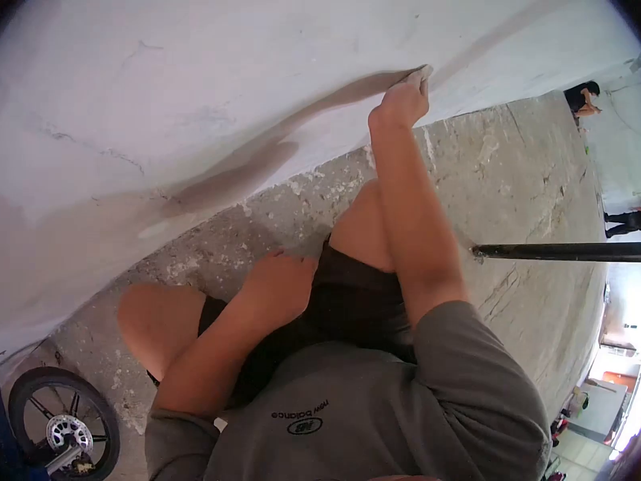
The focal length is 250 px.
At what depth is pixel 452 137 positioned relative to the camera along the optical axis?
3.026ft

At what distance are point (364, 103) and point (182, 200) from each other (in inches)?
14.20

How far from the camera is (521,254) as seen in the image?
0.799 m

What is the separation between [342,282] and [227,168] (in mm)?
270

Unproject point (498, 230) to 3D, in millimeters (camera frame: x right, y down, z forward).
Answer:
(893, -56, 1003)

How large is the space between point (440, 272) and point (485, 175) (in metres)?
1.050

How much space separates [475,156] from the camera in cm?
97.6

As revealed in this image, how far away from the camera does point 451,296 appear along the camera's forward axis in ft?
0.841

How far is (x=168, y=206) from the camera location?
0.369m

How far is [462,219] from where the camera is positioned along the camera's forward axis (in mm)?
928

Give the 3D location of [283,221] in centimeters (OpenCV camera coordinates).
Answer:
(-11.0, -5.7, 72.8)

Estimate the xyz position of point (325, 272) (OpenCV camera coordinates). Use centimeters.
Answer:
(0.8, 5.5, 42.9)

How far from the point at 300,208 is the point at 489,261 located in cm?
91.1

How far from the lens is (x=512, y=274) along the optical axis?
1031 mm

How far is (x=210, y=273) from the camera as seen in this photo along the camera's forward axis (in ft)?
2.176

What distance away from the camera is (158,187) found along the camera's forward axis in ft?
0.904

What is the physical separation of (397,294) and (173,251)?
1.995 ft
